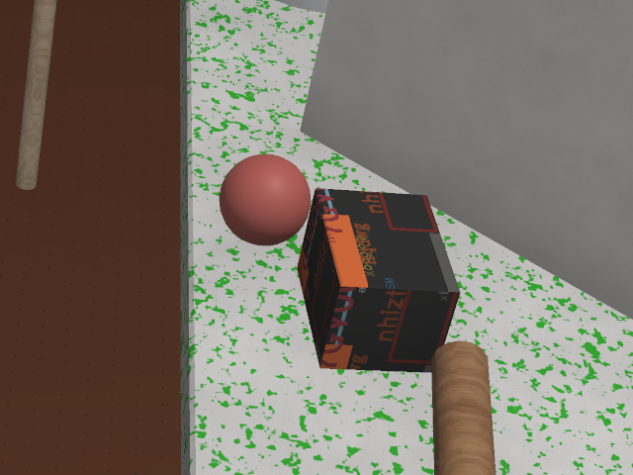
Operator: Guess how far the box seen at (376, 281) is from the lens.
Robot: 71.0cm
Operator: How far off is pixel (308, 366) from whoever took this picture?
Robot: 73.1cm
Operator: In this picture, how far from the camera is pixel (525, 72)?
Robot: 78.3cm
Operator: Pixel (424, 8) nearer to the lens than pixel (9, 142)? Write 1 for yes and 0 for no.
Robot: 1
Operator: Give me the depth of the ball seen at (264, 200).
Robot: 76.6cm
